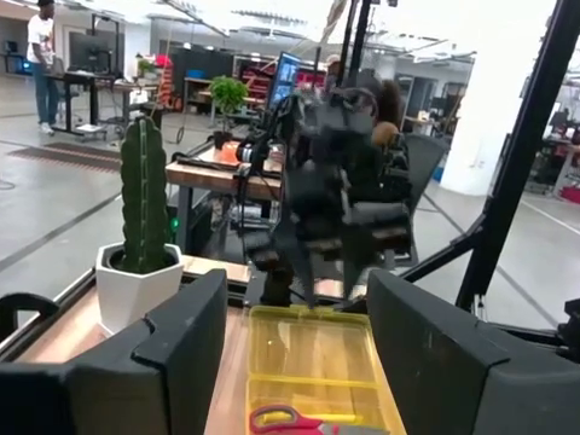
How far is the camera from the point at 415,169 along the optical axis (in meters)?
0.423

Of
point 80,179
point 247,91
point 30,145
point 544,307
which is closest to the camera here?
point 247,91

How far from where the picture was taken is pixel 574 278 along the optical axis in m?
3.632

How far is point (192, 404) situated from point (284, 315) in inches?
25.44

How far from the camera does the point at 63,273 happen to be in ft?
7.923

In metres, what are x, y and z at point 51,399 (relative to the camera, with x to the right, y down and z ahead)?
(-0.021, 0.016, 0.033)

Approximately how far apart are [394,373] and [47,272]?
2792mm

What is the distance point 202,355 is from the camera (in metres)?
0.077

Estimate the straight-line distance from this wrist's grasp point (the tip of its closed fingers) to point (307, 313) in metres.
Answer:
0.613

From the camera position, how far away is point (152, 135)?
583 millimetres

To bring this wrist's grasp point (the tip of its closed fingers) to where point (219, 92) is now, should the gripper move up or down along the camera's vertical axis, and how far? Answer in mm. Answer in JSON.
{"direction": "up", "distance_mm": 756}

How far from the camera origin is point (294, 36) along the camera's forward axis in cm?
517.7

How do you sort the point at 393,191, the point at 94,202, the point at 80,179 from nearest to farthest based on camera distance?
the point at 393,191 → the point at 94,202 → the point at 80,179

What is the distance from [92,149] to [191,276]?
5.191 metres

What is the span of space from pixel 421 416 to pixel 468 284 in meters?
0.746

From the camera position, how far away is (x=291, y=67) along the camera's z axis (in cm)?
330.4

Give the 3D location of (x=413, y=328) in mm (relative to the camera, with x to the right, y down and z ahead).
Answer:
(25, 22, 80)

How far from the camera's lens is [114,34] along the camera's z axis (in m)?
5.103

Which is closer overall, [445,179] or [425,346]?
[425,346]

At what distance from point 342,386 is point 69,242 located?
2.808 m

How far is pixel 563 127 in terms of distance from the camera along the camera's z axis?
5.389 m

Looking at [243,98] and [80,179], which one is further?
[80,179]

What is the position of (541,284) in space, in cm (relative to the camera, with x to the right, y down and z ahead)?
(213.3, 56.9, 340.8)

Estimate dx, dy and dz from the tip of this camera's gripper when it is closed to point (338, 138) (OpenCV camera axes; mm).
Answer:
(43, -97, 275)

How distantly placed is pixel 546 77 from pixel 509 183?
17.0cm

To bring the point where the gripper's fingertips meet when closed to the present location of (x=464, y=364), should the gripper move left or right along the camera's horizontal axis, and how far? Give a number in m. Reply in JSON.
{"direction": "right", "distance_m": 0.024}
